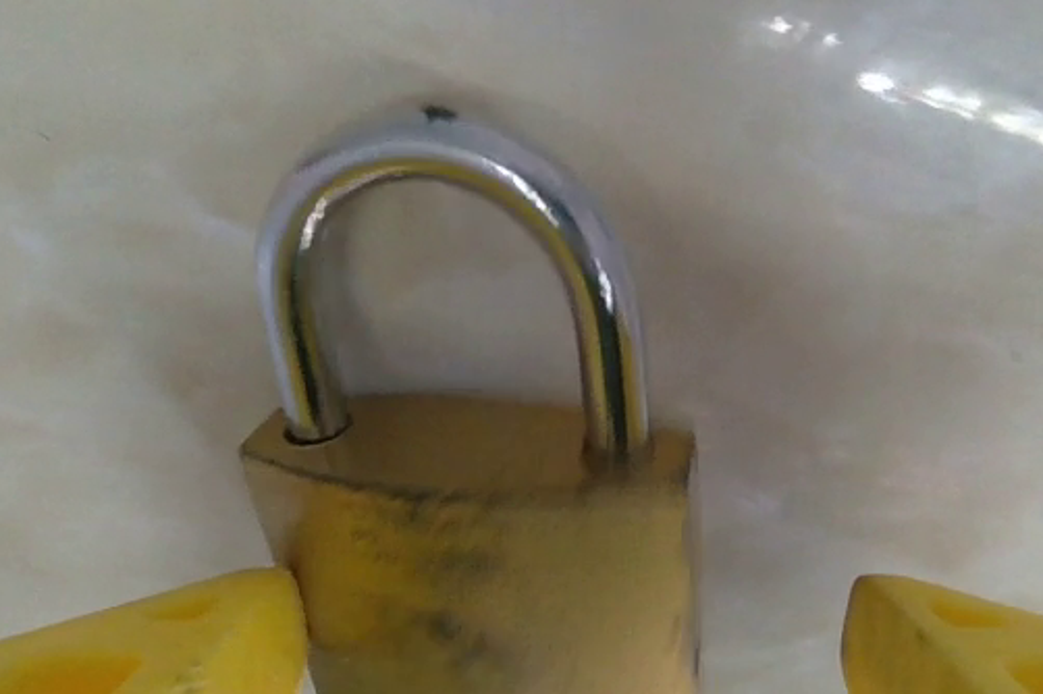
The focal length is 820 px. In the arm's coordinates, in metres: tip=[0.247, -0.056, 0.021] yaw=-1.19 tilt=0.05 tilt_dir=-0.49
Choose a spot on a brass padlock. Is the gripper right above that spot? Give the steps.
Brass padlock: pixel (487, 578)
Going straight down, the gripper lands at: (574, 612)
Error right in the picture ≈ -0.009 m
Error up in the picture ≈ 0.011 m
Picture right, in the arm's axes = (cos(yaw), sin(yaw)) = (cos(-1.19), sin(-1.19)) = (0.372, -0.928)
Picture up, in the arm's axes = (-sin(yaw), cos(yaw)) = (0.928, 0.372)
Move = error right · picture right + error up · picture up = -0.009 · (0.372, -0.928) + 0.011 · (0.928, 0.372) = (0.007, 0.012) m
New position = tip + move = (0.247, -0.056) + (0.007, 0.012) = (0.254, -0.044) m
Distance to move = √(0.007² + 0.012²) = 0.014 m
Lined up (within 0.02 m)? 0.014 < 0.02, so yes
